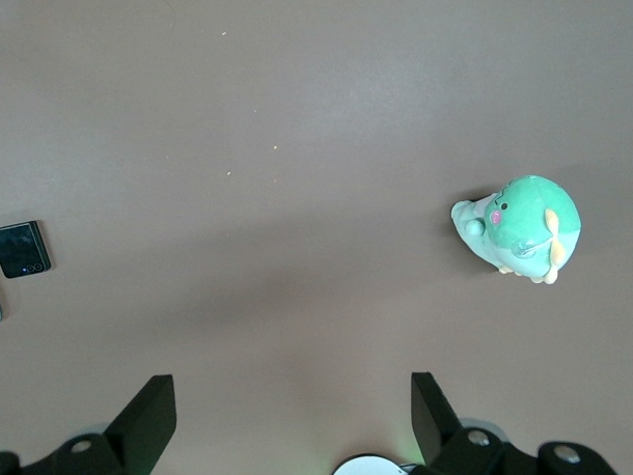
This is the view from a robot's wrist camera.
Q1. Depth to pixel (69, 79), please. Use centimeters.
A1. 60.0 cm

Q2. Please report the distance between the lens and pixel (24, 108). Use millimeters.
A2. 610 mm

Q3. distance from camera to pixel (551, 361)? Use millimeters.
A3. 672 mm

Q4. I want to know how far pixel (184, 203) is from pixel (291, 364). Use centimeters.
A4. 32.2 cm

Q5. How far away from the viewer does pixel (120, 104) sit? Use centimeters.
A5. 60.5 cm

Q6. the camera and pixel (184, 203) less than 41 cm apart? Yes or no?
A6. No

